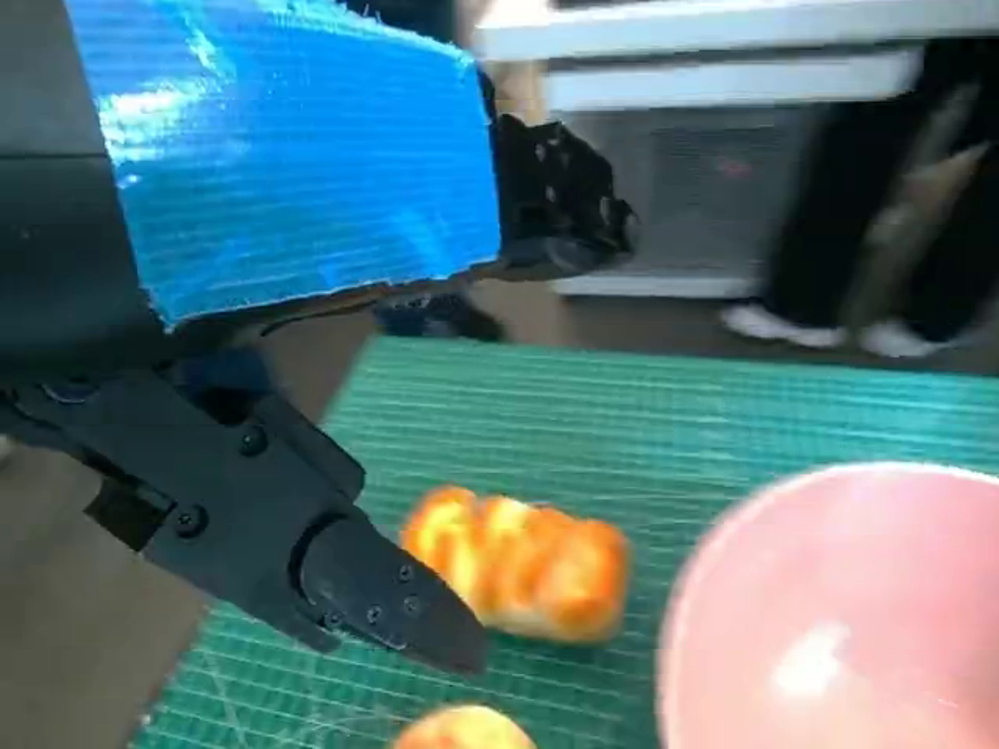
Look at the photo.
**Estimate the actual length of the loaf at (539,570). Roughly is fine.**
In real life, the loaf at (539,570) is about 11 cm long.

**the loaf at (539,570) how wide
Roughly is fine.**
The real-world width of the loaf at (539,570) is close to 6 cm.

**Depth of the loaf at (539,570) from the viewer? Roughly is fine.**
The range from the camera to the loaf at (539,570) is 28 cm.

